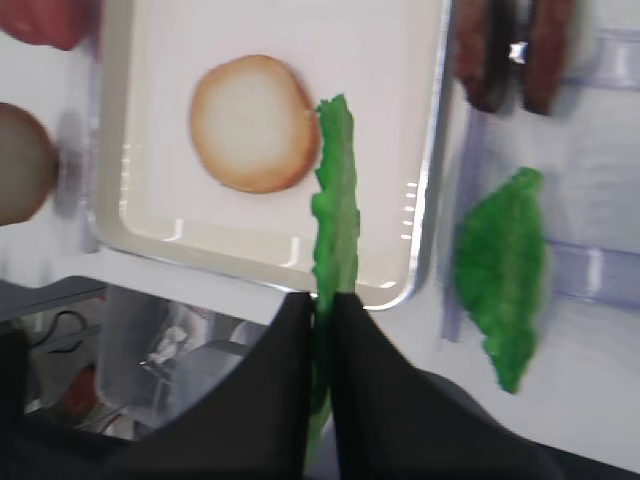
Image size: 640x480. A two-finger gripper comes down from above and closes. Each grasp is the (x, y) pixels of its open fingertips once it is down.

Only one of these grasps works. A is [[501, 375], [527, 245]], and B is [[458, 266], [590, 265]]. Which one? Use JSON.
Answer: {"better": "B", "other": "slips"}

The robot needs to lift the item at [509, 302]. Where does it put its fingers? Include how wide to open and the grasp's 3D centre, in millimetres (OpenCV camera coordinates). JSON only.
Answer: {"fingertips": [[444, 298], [589, 325]], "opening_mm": 68, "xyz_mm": [97, 44, 248]}

